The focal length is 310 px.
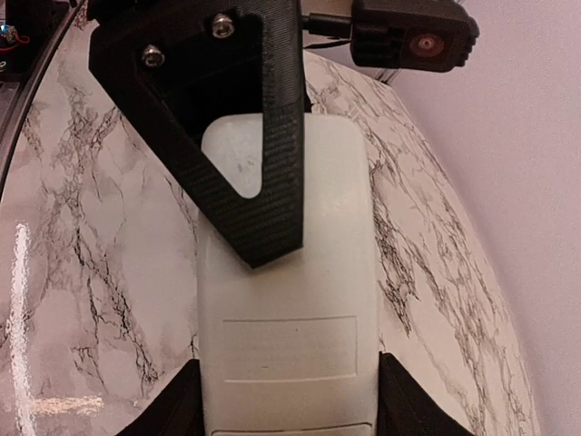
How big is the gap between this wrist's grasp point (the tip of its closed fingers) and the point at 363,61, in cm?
12.8

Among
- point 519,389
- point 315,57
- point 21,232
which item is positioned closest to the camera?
point 21,232

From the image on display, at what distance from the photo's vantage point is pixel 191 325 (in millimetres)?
212

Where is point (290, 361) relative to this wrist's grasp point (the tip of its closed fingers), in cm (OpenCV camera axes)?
(0.0, -1.1, -1.3)

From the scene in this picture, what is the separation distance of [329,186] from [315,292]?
0.101 feet

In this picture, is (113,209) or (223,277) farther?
(113,209)

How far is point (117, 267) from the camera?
20.6cm

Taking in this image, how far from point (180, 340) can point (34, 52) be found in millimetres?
348

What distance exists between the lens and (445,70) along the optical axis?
0.405ft

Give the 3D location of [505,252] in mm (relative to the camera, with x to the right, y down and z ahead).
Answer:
(437, 72, 508)

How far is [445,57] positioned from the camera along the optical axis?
0.115m

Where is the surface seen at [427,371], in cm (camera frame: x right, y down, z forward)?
(16.1, 17.4, 29.7)

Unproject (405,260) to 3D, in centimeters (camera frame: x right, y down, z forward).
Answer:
(15.4, 5.6, 37.4)

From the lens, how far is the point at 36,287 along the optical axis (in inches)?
6.54

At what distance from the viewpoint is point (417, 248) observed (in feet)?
1.317

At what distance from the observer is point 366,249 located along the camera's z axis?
0.089 metres

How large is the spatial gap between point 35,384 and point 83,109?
0.249 metres

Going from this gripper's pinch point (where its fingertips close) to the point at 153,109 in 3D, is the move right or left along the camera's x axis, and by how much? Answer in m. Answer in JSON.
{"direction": "left", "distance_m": 0.037}

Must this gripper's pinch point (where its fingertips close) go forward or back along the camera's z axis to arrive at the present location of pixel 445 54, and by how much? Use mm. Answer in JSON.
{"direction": "forward", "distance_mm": 19}

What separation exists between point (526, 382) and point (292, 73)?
63.7 cm

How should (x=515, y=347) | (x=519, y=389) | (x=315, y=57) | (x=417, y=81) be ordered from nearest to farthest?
(x=519, y=389)
(x=515, y=347)
(x=315, y=57)
(x=417, y=81)

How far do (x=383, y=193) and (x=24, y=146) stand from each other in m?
0.432

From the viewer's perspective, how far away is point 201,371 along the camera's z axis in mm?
80

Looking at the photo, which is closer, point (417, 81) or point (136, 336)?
point (136, 336)

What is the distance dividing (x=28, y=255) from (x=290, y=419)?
0.211 m

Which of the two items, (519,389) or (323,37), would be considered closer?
(323,37)

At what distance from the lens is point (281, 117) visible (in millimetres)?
74
